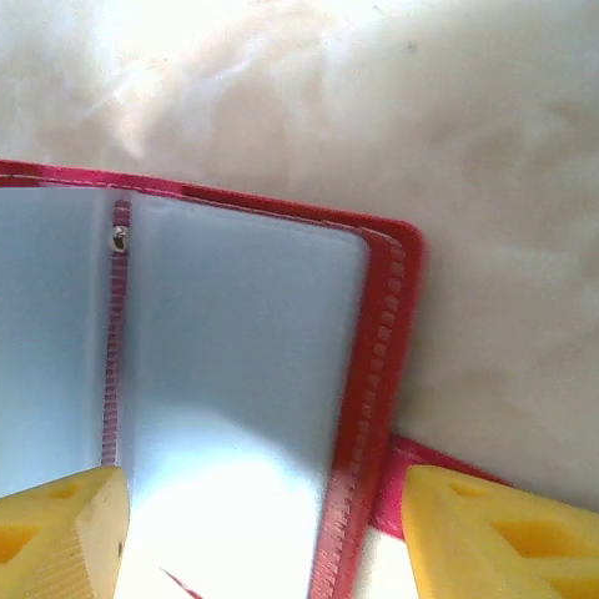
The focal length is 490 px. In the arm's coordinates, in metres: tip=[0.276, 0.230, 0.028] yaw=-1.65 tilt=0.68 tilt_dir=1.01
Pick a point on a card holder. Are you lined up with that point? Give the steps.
Card holder: at (205, 340)
Going straight down, the gripper lands at: (300, 464)
Error right in the picture ~ -0.023 m
Error up in the picture ~ 0.024 m
Picture right, in the arm's axes = (cos(yaw), sin(yaw)) = (cos(-1.65), sin(-1.65)) = (-0.079, -0.997)
Picture up, in the arm's axes = (-sin(yaw), cos(yaw)) = (0.997, -0.079)
Move = error right * picture right + error up * picture up = -0.023 * (-0.079, -0.997) + 0.024 * (0.997, -0.079) = (0.026, 0.021) m
Target = tip + move = (0.276, 0.230) + (0.026, 0.021) = (0.302, 0.251) m
Distance to move = sqrt(0.026**2 + 0.021**2) = 0.033 m
Lined up (within 0.02 m)? 0.033 >= 0.02, so no
